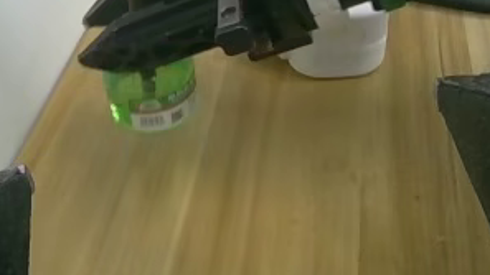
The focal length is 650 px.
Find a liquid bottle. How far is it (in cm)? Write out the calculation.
Position in the image: (147, 99)
Edge pixels: (109, 105), (194, 92)
Size in pixels = √((194 - 109)² + (105 - 92)²) = 86 px
Actual size ≈ 4.3 cm
Distance from the camera = focal length · actual size / size in pixels = 650 · 4.3 / 86 = 32.5 cm
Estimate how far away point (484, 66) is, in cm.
37.6
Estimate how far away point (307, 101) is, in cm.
35.1
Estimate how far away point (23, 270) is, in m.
0.098
